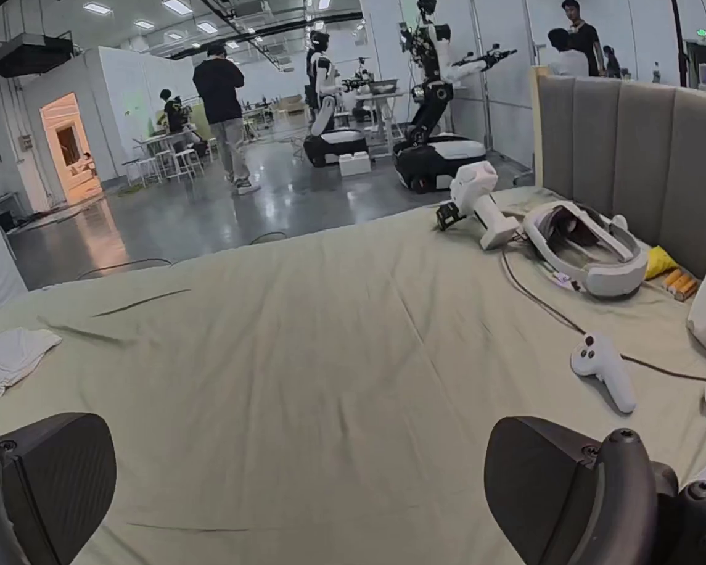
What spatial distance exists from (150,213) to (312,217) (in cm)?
225.2

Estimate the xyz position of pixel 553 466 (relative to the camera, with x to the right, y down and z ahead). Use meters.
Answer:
(0.047, 0.043, 0.067)

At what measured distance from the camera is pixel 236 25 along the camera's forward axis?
5.300 m

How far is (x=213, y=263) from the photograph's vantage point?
87.3cm

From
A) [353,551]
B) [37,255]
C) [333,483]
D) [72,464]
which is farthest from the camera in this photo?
[37,255]

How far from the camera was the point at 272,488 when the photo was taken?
13.59 inches

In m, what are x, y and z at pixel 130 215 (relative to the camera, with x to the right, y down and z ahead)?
(-2.650, -0.769, 3.556)

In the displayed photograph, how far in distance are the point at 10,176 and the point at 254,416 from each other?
7.666 m

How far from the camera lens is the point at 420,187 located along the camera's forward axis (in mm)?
2500

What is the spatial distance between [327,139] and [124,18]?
5555 millimetres

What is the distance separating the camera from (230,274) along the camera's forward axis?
0.806 meters

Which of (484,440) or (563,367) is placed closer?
(484,440)

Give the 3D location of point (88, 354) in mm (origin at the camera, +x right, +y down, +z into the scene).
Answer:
(-531, 163, 569)

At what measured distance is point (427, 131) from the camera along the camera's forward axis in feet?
8.008

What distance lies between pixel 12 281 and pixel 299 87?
5.670m

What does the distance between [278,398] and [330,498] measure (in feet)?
0.556

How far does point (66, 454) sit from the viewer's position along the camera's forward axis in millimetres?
59

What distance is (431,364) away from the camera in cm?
48.7

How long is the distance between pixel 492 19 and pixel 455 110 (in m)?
1.489

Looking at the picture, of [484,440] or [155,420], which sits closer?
[484,440]

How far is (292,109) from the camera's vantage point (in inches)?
228.55

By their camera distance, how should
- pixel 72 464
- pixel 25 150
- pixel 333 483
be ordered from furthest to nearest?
pixel 25 150, pixel 333 483, pixel 72 464

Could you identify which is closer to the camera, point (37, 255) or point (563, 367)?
point (563, 367)
